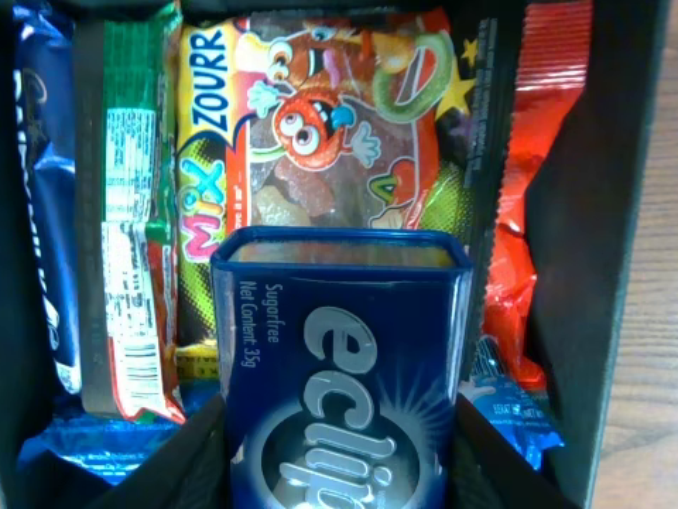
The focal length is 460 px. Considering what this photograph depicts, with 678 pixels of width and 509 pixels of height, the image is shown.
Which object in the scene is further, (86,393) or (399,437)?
(86,393)

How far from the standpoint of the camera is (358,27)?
135 millimetres

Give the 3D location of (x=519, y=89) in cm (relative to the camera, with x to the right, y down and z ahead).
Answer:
(5.7, -5.2, 14.6)

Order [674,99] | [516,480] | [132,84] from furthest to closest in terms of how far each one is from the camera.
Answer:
1. [674,99]
2. [132,84]
3. [516,480]

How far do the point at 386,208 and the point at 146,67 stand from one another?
84 mm

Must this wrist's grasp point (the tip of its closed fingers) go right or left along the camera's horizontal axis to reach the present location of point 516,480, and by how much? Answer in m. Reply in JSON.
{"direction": "right", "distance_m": 0.026}

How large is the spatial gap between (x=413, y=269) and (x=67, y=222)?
129 mm

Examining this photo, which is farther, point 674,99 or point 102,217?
point 674,99

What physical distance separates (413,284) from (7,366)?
15.0 cm

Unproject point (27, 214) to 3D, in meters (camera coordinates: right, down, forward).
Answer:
(-0.108, -0.014, 0.156)

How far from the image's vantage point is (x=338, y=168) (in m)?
0.143

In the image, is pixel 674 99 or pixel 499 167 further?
pixel 674 99

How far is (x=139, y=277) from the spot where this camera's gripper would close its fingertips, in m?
0.080

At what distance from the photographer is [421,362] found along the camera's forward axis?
0.229 feet

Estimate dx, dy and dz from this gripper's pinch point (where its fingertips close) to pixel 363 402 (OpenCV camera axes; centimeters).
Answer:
(0.6, -1.1, -2.3)

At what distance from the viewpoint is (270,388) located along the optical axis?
2.85 inches

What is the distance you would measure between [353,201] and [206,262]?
0.174 ft

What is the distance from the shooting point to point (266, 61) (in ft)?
0.472

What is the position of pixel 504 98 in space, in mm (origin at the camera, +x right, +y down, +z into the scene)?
(51, -48, 141)

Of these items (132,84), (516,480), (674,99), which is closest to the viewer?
(516,480)

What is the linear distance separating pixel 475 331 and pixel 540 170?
0.219 ft

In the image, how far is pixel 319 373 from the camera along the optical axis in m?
0.071

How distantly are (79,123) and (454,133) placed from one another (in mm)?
115

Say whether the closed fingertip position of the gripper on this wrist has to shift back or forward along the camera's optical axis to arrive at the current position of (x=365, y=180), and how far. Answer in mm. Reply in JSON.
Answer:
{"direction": "forward", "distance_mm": 47}

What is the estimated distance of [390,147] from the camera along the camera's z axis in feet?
0.456

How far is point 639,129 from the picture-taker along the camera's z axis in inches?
4.77

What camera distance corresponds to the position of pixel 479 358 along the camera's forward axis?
0.175 metres
